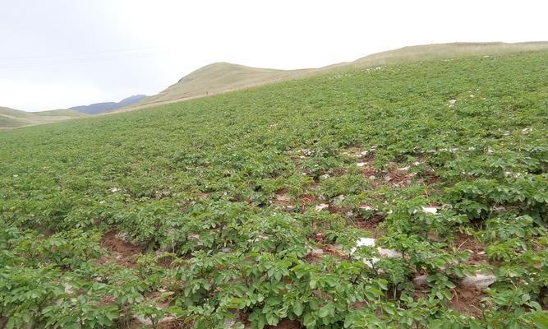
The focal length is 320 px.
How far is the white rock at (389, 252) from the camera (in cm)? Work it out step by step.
Opposite edges: (378, 251), (401, 255)
Actual size: about 38.4 cm
Apparent size = sqrt((401 - 378)^2 + (255 - 251)^2) = 23 px
Depth = focal length * actual size / apparent size = 320 * 38.4 / 23 = 534.3 cm
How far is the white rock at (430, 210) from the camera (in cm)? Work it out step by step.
Opposite edges: (421, 208), (438, 211)
Actual size: about 31.4 cm
Apparent size = sqrt((438 - 421)^2 + (211 - 208)^2) = 17 px
Depth = focal length * actual size / apparent size = 320 * 31.4 / 17 = 591.1 cm
